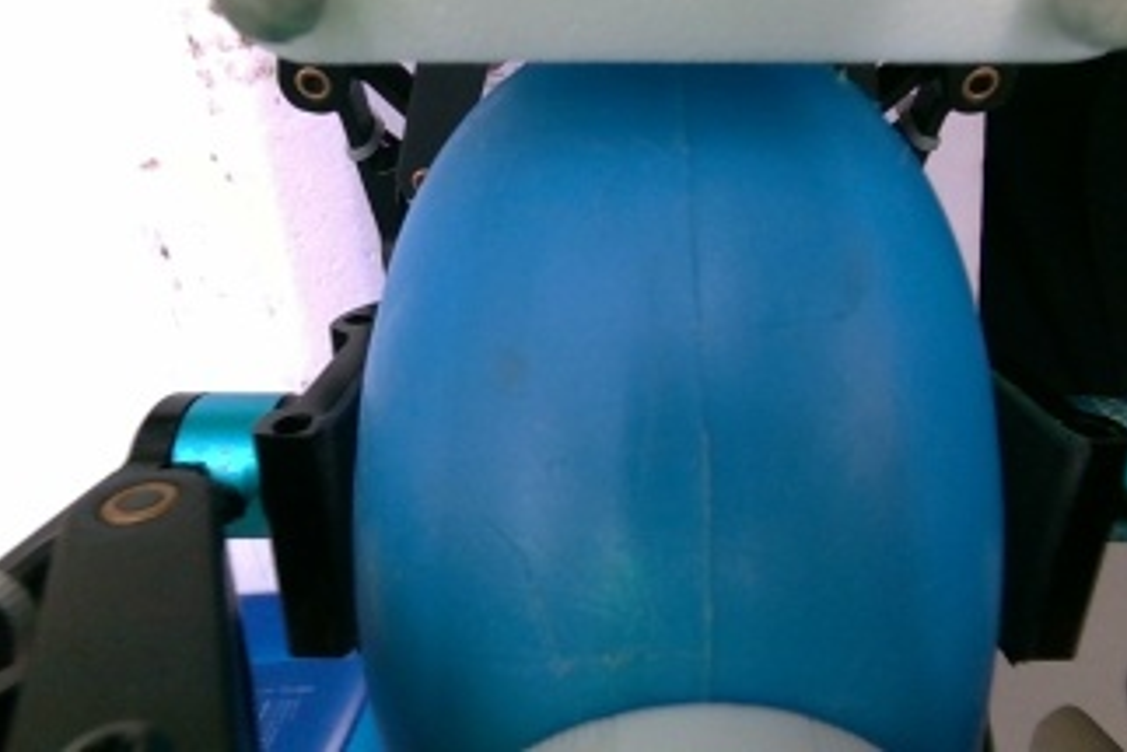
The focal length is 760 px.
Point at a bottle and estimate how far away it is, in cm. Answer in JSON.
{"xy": [687, 438], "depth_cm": 6.2}
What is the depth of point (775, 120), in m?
0.070
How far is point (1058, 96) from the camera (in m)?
0.331
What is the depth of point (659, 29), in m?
0.054
